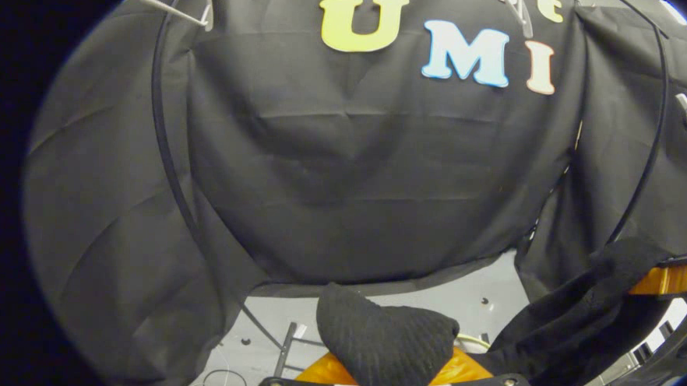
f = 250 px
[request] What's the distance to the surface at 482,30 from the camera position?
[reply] 629mm
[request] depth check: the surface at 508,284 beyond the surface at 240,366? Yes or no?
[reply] yes
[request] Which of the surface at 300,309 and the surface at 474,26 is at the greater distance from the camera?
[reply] the surface at 300,309
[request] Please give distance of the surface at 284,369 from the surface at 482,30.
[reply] 1690mm
